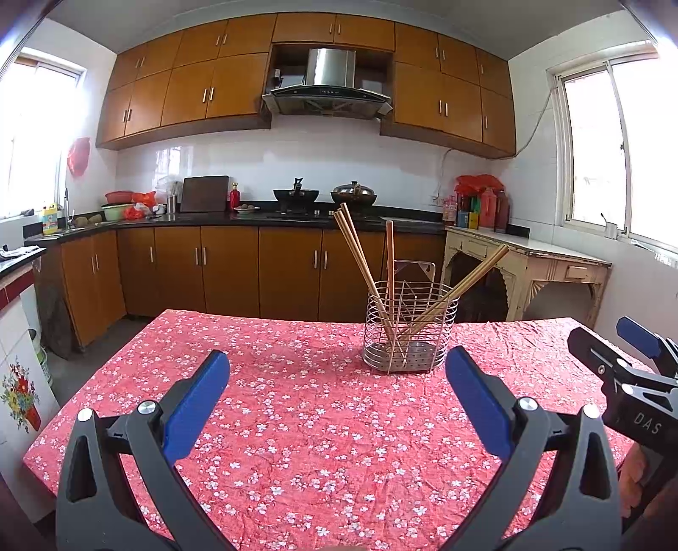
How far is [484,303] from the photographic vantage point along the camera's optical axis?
1234 millimetres

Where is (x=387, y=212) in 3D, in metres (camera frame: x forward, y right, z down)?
(2.067, 0.403, -0.514)

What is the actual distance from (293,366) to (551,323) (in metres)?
0.747

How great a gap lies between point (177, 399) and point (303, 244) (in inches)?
58.11

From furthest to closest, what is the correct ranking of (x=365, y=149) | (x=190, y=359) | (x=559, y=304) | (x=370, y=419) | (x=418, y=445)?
(x=365, y=149) > (x=559, y=304) > (x=190, y=359) > (x=370, y=419) > (x=418, y=445)

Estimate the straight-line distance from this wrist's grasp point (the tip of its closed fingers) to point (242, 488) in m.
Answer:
0.202

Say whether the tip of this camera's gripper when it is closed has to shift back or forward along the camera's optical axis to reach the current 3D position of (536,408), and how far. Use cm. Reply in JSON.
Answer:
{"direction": "back", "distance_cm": 7.2}

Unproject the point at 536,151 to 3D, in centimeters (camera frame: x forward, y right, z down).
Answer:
(140.3, 151.5, -94.6)

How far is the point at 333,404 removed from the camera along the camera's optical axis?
32.3 centimetres

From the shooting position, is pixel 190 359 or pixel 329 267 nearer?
pixel 190 359

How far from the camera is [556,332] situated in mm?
538

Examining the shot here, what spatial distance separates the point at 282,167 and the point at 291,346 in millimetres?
1787

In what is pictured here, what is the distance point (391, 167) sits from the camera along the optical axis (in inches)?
77.80

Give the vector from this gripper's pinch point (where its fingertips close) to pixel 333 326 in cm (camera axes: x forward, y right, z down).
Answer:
(41.4, -1.0, 7.3)

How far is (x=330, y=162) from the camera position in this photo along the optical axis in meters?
1.929

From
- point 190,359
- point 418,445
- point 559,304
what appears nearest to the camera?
point 418,445

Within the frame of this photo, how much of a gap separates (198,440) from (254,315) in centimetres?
145.7

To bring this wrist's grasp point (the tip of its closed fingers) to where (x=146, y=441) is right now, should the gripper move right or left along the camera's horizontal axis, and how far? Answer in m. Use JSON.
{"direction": "left", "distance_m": 0.054}

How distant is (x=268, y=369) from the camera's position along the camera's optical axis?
38.4cm

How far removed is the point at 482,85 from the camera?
146.2 cm

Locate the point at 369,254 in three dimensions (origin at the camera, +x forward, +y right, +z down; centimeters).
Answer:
(157.5, 18.9, -13.1)

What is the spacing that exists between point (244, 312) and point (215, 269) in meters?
0.333

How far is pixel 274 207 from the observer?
196.6 centimetres

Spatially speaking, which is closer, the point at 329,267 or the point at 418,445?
the point at 418,445

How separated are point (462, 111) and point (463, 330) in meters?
1.799

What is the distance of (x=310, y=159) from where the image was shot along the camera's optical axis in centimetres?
190.9
